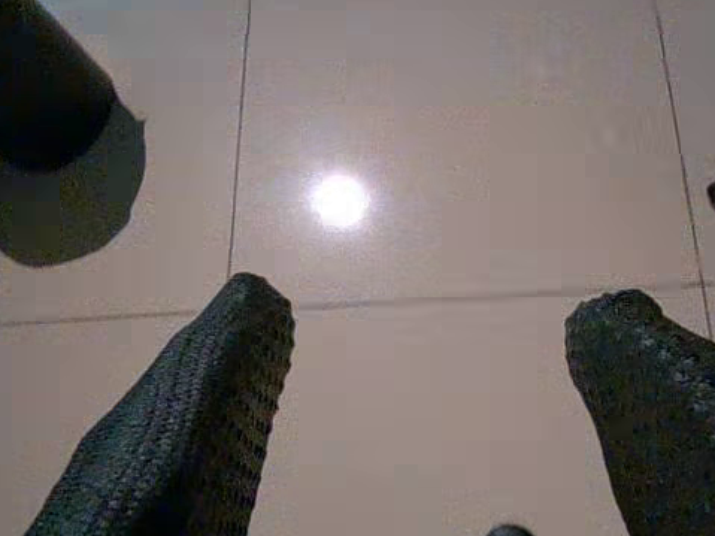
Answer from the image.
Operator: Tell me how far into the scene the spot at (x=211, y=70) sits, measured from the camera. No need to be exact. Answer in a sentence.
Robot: The spot at (x=211, y=70) lies at roughly 92 cm from the camera.
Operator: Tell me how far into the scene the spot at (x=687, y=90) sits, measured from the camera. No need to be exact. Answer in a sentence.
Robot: The spot at (x=687, y=90) lies at roughly 74 cm from the camera.
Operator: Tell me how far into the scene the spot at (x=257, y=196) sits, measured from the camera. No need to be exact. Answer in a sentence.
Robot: The spot at (x=257, y=196) lies at roughly 84 cm from the camera.
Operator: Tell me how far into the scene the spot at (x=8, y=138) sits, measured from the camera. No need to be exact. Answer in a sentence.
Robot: The spot at (x=8, y=138) lies at roughly 89 cm from the camera.
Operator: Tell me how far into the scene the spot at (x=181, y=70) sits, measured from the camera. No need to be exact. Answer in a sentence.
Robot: The spot at (x=181, y=70) lies at roughly 94 cm from the camera.
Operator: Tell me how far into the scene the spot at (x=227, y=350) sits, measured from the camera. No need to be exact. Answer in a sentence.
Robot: The spot at (x=227, y=350) lies at roughly 8 cm from the camera.
